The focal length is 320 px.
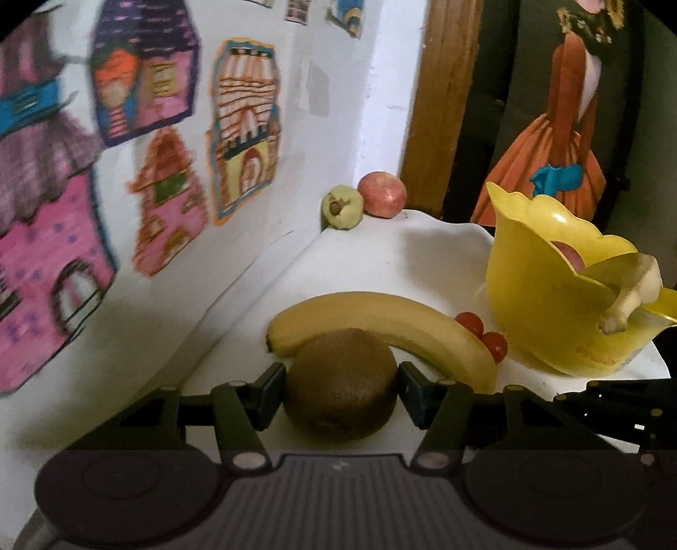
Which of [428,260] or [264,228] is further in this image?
[428,260]

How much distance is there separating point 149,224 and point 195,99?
59mm

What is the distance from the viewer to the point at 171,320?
13.4 cm

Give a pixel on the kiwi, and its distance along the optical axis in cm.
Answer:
(340, 384), 12.7 cm

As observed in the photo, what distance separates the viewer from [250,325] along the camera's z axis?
0.21m

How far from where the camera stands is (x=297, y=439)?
150 mm

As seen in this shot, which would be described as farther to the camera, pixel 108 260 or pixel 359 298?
pixel 359 298

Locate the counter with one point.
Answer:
(423, 258)

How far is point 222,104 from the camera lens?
127mm

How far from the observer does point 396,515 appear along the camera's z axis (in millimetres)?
44

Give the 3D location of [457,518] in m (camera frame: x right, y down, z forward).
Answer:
(0.020, 0.039, 0.041)

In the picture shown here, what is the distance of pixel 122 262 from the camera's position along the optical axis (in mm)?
97

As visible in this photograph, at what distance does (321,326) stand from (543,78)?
2.662 feet

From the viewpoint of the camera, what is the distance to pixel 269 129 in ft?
0.59

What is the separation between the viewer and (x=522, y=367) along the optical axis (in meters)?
0.21

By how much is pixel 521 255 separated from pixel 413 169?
0.986 feet

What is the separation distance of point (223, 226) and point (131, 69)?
0.336 ft

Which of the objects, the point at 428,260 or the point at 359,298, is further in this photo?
the point at 428,260

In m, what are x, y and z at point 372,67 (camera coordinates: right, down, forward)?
(0.045, -0.326, 0.364)
